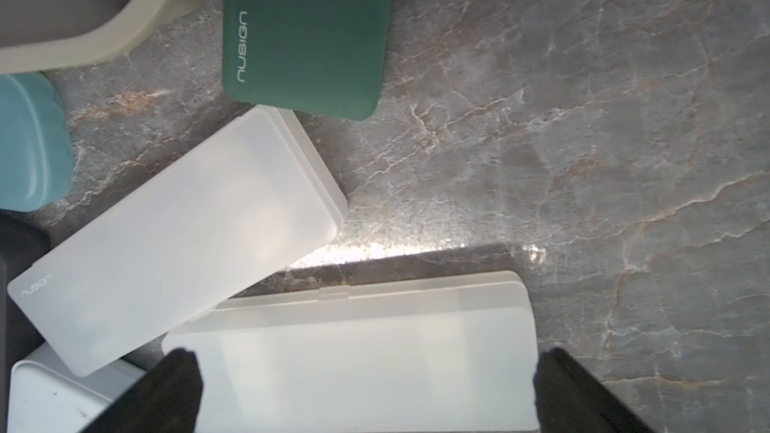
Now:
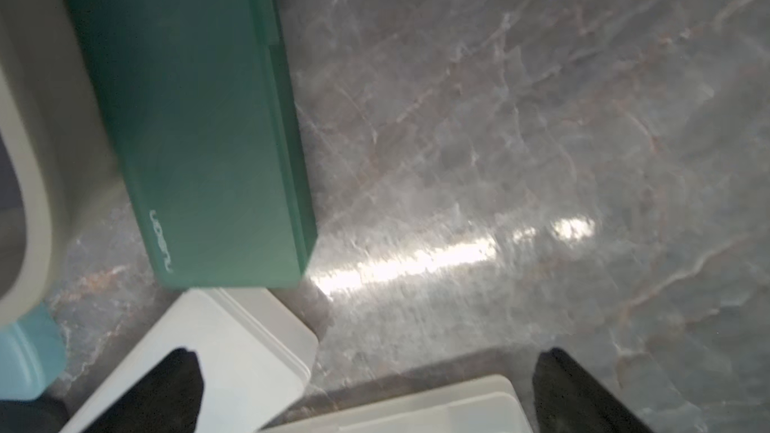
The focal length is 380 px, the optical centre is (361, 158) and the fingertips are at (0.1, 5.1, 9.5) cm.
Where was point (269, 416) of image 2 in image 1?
[284, 265]
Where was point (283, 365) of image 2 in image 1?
[324, 207]
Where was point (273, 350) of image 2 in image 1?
[317, 191]
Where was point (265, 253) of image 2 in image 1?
[343, 83]
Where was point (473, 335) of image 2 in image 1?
[499, 227]
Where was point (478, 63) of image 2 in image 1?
out of view
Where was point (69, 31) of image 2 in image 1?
out of view
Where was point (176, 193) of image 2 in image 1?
[273, 1]
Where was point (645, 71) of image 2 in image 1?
out of view
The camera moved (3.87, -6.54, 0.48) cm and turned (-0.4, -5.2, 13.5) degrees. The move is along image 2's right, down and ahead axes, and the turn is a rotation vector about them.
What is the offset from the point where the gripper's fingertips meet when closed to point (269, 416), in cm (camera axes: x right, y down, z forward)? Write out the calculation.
In image 1: (284, 265)
Lens distortion: small
Corrected for the turn = (284, 265) rotated by (0.4, 5.2, -13.5) degrees = (345, 272)
Parallax in y = 272 - 416 = -144 px
Pixels from centre = 272 - 158 = 114 px
Depth = (focal length × move down - pixels from centre × move ahead) / parallax = (380 × (-6.54) - 114 × 0.48) / (-144) = (-2485.2 - 54.72) / (-144) = -2539.92 / (-144) = 17.6 cm
Right of the camera ≈ -4.3 cm
Down from the camera ≈ 11.2 cm
From the fingertips = (right, down, depth) - fingertips = (-4.3, 11.2, 17.6) - (0.1, 5.1, 9.5) = (-4.4, 6.1, 8.1) cm
Would the fingertips close on that exact spot? no
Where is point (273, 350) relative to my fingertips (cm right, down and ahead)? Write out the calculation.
In image 1: (317, 191)
Lens distortion: small
Corrected for the turn = (317, 191) rotated by (0.4, 5.2, -13.5) degrees = (360, 193)
Parallax in y = 193 - 350 = -157 px
Pixels from centre = 193 - 158 = 35 px
Depth = (focal length × move down - pixels from centre × move ahead) / parallax = (380 × (-6.54) - 35 × 0.48) / (-157) = (-2485.2 - 16.8) / (-157) = -2502 / (-157) = 15.9 cm
Right of the camera ≈ -3.8 cm
Down from the camera ≈ 7.6 cm
From the fingertips = (right, down, depth) - fingertips = (-3.8, 7.6, 15.9) - (0.1, 5.1, 9.5) = (-3.9, 2.5, 6.4) cm
Would the fingertips close on that exact spot? no
